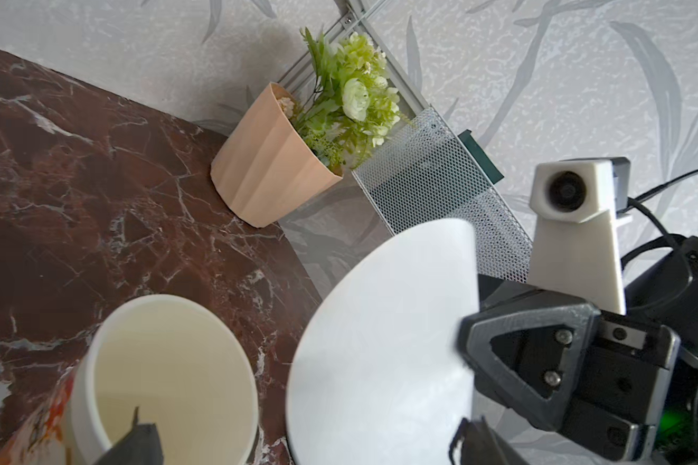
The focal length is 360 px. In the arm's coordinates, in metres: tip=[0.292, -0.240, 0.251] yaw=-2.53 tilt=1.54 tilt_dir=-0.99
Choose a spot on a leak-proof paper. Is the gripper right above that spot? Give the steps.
Leak-proof paper: at (379, 373)
Spot straight below the gripper: below the picture
Gap right in the picture ≈ 0.035 m
Gap up in the picture ≈ 0.041 m
Picture right, in the arm's axes = (cos(yaw), sin(yaw)) = (cos(-2.53), sin(-2.53)) = (-0.819, -0.574)
Picture up, in the arm's axes = (-sin(yaw), cos(yaw)) = (0.574, -0.819)
Move = gap right × picture right + gap up × picture up = 0.035 × (-0.819, -0.574) + 0.041 × (0.574, -0.819) = (-0.005, -0.054) m
Target = tip + move = (0.292, -0.240) + (-0.005, -0.054) = (0.287, -0.294) m
Distance to move = √((-0.005)² + (-0.054)²) = 0.054 m
Lined up (within 0.02 m)? 0.054 ≥ 0.02, so no
